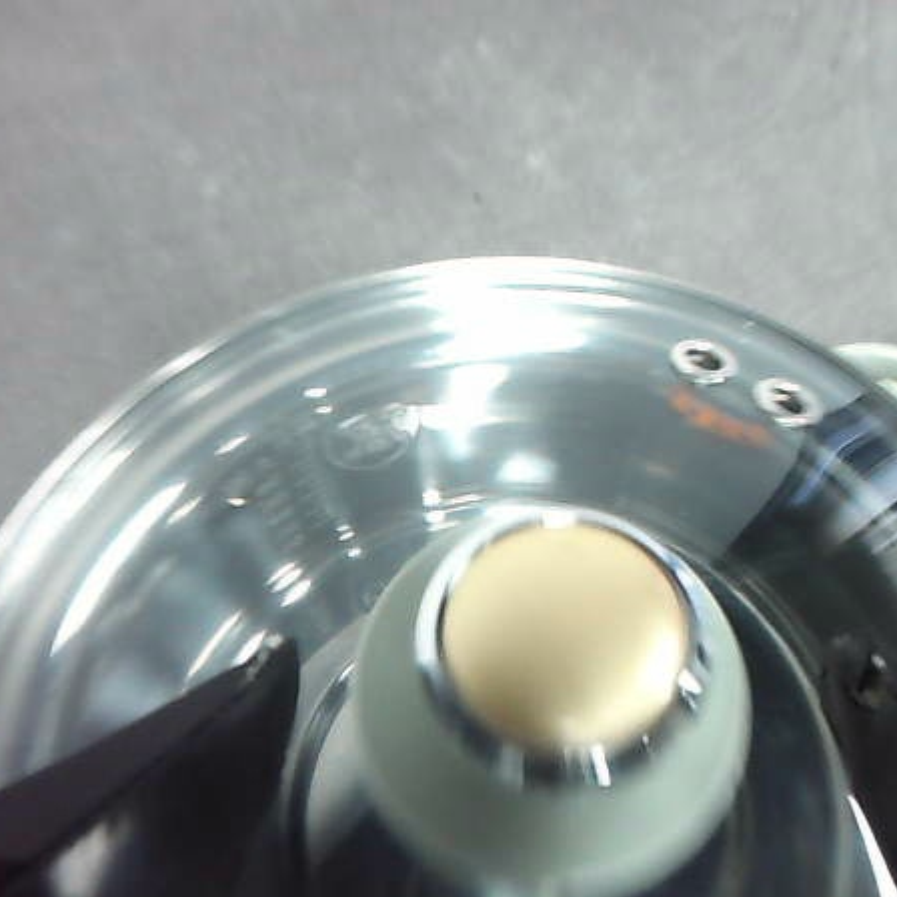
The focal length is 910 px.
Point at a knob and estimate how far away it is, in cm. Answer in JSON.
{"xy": [561, 681], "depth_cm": 14.1}
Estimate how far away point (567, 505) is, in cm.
26.1
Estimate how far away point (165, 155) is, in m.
0.451
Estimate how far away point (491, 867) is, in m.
0.146
